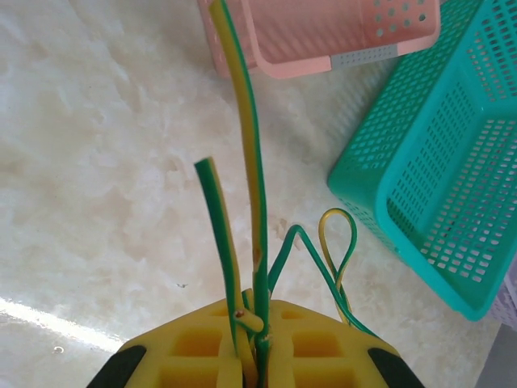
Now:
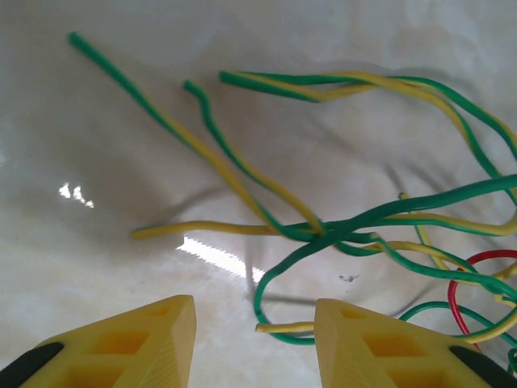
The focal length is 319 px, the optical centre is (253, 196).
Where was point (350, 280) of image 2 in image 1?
[183, 286]
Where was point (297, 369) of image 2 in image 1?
hidden
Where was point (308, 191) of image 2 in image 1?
[156, 243]
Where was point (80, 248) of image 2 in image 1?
[52, 269]
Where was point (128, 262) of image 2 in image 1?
[73, 276]
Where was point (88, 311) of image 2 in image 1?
[51, 302]
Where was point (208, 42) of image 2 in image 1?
[111, 189]
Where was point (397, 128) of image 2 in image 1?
[192, 215]
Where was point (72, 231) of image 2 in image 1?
[50, 261]
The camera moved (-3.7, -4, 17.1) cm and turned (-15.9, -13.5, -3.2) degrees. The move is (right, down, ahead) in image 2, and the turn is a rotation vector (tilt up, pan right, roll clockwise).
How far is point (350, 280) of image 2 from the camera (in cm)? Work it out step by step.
Same point in image 1: (183, 286)
Lens distortion: small
Corrected for the turn = (183, 286) rotated by (15.9, 13.5, 3.2) degrees = (259, 192)
Parallax in x = 259 - 350 = -91 px
Pixels from centre = 259 - 253 = 6 px
Depth = (focal length · move right - pixels from centre · move ahead) / parallax = (319 · (-3.7) - 6 · 17.1) / (-91) = (-1180.3 - 102.6) / (-91) = -1282.9 / (-91) = 14.1 cm
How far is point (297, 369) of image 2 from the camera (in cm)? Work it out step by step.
Same point in image 1: hidden, so can't triangulate
Depth by eye ≈ 15.4 cm
